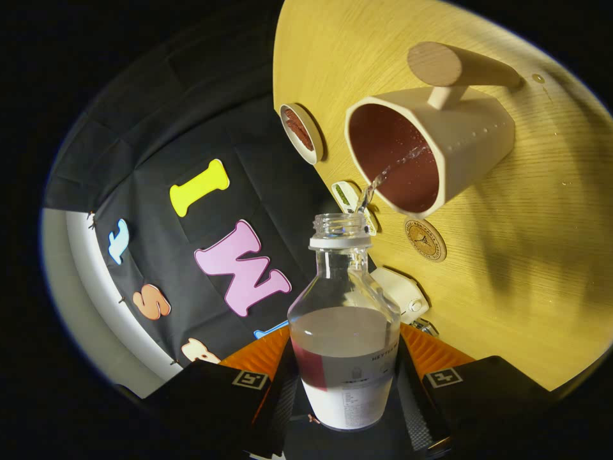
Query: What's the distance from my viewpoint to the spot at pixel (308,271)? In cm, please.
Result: 75.8 cm
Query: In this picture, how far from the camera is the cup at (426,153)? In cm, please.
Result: 16.5 cm
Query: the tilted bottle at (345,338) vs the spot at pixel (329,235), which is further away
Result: the spot at pixel (329,235)
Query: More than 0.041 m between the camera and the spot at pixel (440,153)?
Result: yes
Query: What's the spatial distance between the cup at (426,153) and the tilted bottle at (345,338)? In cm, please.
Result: 19.2 cm
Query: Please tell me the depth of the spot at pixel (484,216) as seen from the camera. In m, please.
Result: 0.171 m
